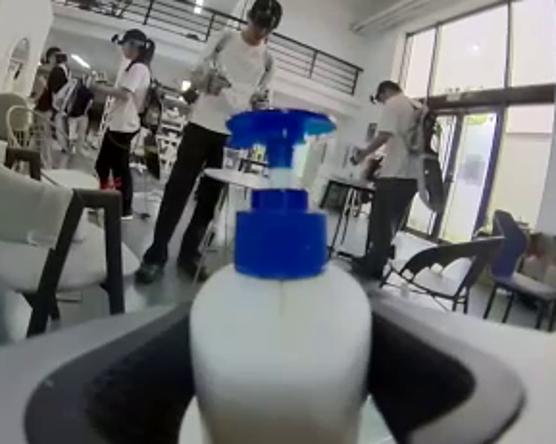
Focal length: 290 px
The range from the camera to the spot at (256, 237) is 9 centimetres.
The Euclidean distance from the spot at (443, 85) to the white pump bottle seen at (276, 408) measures 600 centimetres.
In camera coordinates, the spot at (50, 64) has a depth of 247 centimetres.
